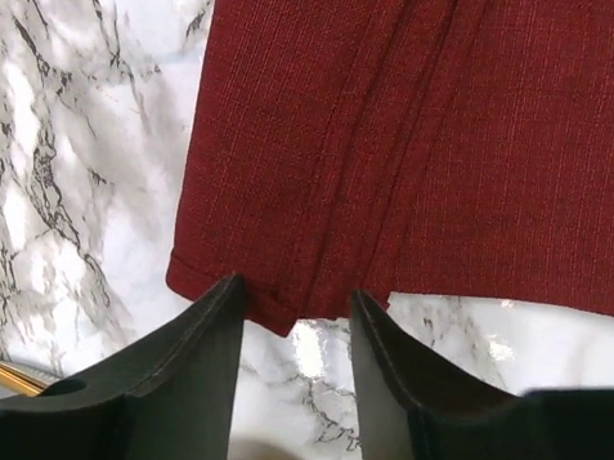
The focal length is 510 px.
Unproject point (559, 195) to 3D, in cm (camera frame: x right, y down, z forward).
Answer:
(8.6, -1.2, 17.0)

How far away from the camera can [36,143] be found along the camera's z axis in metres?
0.18

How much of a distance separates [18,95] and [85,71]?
0.086ft

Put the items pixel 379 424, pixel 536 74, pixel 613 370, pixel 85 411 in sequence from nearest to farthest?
pixel 85 411, pixel 379 424, pixel 536 74, pixel 613 370

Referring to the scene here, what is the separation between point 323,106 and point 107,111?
7.6 cm

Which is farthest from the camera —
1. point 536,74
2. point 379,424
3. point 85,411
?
point 536,74

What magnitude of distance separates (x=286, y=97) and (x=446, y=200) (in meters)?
0.06

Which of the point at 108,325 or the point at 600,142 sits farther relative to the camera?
the point at 108,325

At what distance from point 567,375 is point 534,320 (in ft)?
0.09

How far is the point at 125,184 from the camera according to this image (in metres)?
0.18

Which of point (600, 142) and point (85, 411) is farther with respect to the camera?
point (600, 142)

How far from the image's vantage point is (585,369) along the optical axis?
0.18 meters

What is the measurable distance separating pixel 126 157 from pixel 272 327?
0.260ft

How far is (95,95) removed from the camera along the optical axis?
6.92 inches

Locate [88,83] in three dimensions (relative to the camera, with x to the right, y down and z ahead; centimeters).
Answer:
(-7.6, -5.1, 17.5)

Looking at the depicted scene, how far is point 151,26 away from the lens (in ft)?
0.56

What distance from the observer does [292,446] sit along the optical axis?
7.81 inches

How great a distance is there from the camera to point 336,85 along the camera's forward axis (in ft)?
0.53

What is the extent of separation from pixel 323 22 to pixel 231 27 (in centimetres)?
2.8

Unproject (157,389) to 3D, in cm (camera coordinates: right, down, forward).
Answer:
(-2.3, 2.4, 7.6)

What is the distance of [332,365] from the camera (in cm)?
19.0

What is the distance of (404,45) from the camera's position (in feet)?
0.52
